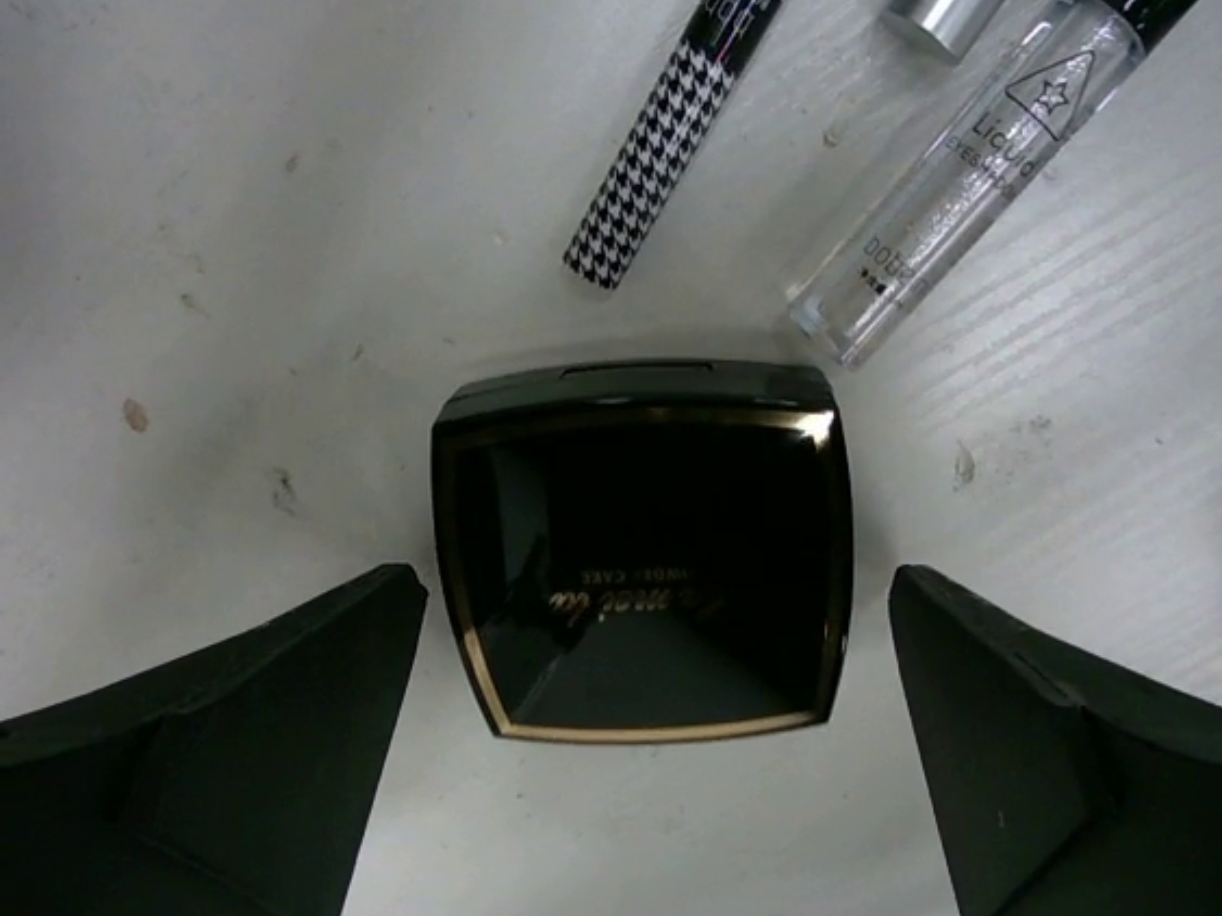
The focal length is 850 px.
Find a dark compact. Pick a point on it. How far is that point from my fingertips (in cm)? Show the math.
Where the fingertips would meet: pixel (666, 584), depth ≈ 14.9 cm
Dark compact: pixel (643, 528), depth ≈ 13.3 cm
Forward = object depth - fingertip depth = 13.3 - 14.9 = -1.6 cm
Right of the fingertips ≈ -0.3 cm
Down from the fingertips ≈ -1.0 cm
Straight-line distance = √(forward² + right² + down²) = √((-1.6)² + (-0.3)² + (-1.0)²) = 1.9 cm
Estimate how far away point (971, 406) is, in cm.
14.3
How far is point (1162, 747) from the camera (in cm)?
6.9
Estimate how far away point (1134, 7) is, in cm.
10.7
